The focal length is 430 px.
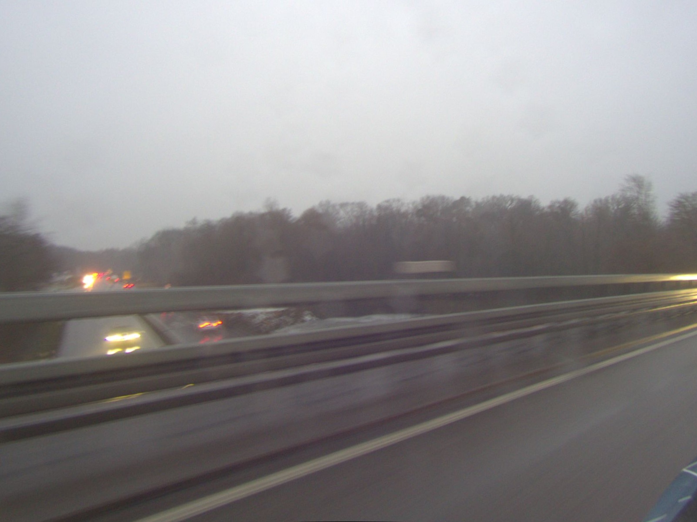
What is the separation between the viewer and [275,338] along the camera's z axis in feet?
141

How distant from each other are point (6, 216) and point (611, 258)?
49.7m

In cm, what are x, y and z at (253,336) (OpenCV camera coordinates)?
(-968, 739, 4399)

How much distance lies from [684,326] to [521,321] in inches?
251

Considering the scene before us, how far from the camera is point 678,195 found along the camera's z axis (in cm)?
3226

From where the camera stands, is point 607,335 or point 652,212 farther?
point 652,212

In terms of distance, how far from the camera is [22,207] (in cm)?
4339

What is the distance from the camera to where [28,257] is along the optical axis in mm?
51336

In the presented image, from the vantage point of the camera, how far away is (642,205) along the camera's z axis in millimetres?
28422

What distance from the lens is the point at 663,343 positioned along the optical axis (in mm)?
7940

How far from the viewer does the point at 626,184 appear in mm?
29007

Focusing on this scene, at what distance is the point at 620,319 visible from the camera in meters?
10.7

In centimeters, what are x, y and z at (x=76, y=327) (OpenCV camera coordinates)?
(-256, 60, 409)

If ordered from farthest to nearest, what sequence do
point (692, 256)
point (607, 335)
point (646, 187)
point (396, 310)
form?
point (646, 187), point (692, 256), point (607, 335), point (396, 310)

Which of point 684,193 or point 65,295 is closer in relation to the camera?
point 65,295

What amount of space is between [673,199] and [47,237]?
58039mm

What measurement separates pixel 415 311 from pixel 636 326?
21.7 ft

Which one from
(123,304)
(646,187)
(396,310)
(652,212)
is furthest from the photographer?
(646,187)

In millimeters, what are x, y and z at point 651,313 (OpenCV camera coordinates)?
(8205, 1386, 11729)

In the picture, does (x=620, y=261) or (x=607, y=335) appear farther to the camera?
(x=620, y=261)

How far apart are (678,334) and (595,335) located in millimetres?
2235

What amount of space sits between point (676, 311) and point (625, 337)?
578cm

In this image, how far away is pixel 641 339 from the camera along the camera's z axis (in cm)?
821
